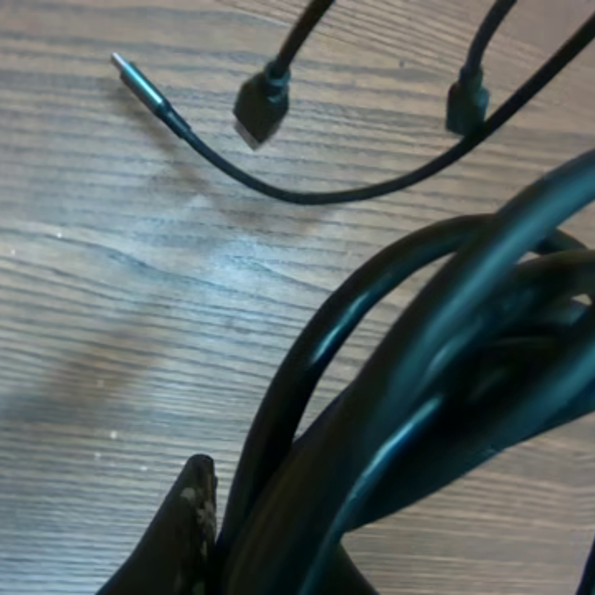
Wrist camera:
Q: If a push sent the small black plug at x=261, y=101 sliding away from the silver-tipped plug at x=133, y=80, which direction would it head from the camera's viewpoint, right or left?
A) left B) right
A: B
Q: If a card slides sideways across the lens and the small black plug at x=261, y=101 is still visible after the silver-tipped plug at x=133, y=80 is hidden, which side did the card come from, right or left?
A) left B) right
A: A
